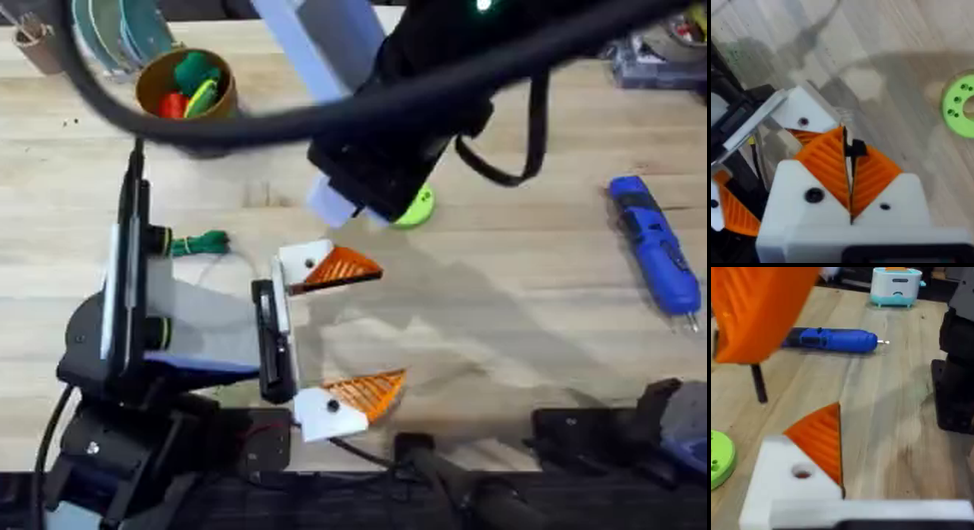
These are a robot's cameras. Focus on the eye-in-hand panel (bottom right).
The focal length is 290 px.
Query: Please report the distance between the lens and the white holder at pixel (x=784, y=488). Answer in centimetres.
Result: around 11.4 centimetres
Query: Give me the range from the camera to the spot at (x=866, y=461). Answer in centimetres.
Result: around 36.6 centimetres
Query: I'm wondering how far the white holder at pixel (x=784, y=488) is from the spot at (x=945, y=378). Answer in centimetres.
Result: around 40.1 centimetres
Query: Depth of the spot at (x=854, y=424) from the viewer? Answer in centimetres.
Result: around 41.9 centimetres
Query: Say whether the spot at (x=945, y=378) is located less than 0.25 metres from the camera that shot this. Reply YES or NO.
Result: NO
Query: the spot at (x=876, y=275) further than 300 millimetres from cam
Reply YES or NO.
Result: YES
